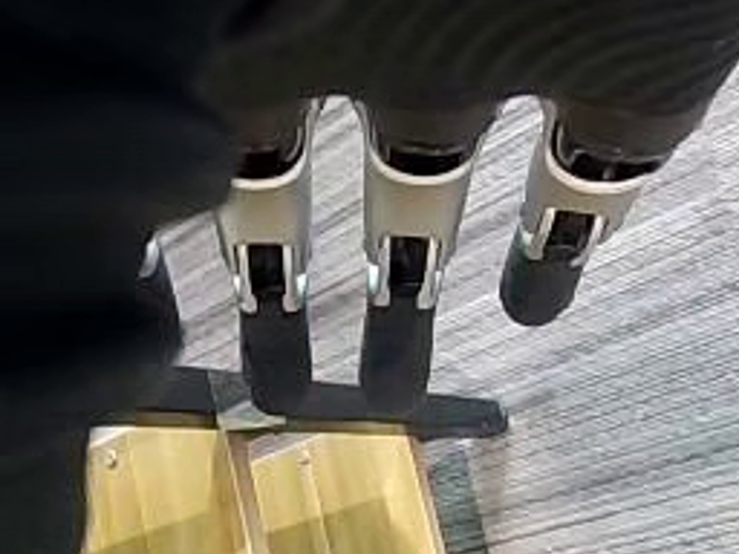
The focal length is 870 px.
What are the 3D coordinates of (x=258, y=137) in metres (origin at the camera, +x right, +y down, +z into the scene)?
(-0.013, -0.016, 0.109)

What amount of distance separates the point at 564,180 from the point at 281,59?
0.067 metres

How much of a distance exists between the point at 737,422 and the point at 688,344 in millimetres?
60

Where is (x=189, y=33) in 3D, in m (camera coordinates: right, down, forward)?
(-0.011, -0.014, 0.055)

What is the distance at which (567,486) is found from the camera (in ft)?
2.018

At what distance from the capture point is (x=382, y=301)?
0.173 metres

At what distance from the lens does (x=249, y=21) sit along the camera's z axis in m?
0.068

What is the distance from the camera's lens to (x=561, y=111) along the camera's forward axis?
0.109m

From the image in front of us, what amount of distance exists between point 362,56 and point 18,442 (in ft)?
0.148

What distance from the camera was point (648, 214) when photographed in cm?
61.4

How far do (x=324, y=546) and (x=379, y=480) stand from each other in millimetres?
67

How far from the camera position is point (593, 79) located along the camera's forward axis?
89 millimetres

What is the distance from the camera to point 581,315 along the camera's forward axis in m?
0.630

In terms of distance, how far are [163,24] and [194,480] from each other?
412 mm

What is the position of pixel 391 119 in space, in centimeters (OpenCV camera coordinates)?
(0.3, -2.0, 11.8)

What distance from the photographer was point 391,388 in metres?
0.187

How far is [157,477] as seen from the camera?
1.481ft
